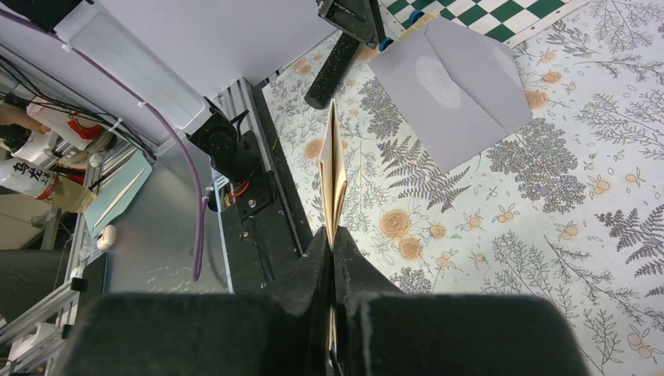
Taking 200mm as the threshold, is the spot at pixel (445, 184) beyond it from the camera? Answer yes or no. Yes
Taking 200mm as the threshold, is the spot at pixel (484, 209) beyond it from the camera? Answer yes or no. Yes
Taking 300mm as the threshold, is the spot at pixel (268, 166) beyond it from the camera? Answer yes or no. Yes
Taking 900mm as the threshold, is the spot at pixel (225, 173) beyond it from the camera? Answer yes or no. No
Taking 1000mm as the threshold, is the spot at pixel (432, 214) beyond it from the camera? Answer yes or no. No
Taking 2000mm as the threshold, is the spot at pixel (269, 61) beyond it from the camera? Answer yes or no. No
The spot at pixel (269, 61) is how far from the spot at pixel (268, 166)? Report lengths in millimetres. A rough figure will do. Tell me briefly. Best guess: 343mm.
